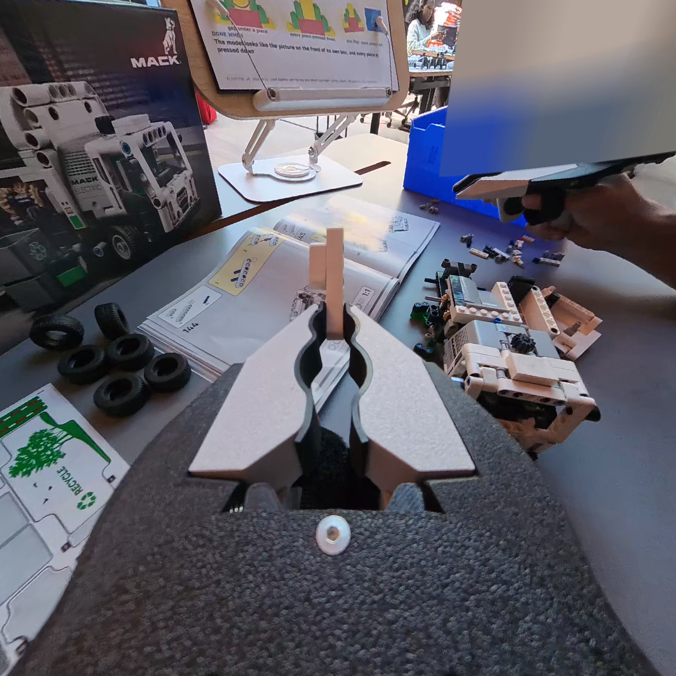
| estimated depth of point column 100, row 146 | 23.7 centimetres. |
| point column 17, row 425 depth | 18.9 centimetres. |
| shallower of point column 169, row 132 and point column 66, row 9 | Point column 66, row 9. |
